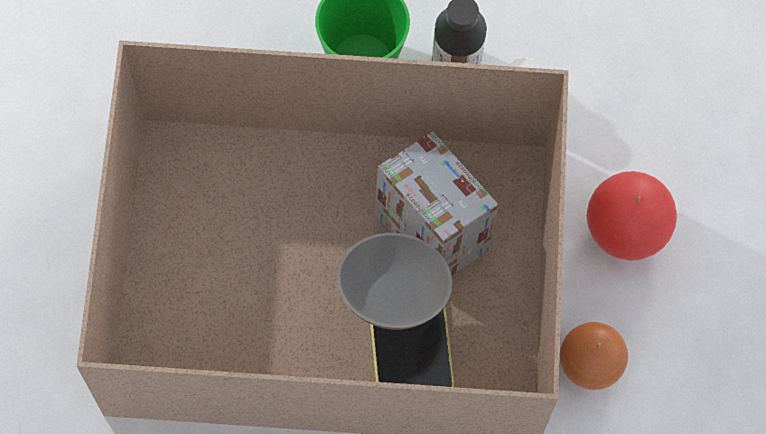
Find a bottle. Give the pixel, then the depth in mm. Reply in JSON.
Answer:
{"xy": [460, 33], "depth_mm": 1657}

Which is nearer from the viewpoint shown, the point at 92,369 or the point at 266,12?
the point at 92,369

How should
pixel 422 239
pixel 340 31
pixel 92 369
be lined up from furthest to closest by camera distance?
pixel 340 31 > pixel 422 239 > pixel 92 369

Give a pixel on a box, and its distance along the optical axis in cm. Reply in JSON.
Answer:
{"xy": [435, 202], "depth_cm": 159.5}

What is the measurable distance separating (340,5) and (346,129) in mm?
119

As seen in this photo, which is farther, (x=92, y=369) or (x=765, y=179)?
(x=765, y=179)

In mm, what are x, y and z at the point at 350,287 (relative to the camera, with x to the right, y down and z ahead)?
(-30, 64, 1590)

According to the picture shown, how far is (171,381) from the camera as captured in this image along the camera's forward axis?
1.491 m

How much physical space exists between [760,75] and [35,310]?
74.3cm

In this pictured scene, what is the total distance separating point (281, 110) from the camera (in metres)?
1.683

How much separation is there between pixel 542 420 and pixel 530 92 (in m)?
0.299

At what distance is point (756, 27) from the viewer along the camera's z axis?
177.5cm

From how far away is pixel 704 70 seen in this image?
1.757 meters

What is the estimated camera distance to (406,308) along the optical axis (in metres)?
1.593

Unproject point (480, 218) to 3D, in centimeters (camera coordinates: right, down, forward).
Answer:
(8.7, 0.1, 159.3)

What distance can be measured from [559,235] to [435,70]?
0.190 m

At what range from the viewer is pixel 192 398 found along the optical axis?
154.1cm

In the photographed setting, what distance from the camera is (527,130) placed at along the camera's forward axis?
1.689 m

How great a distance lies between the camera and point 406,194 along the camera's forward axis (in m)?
1.597
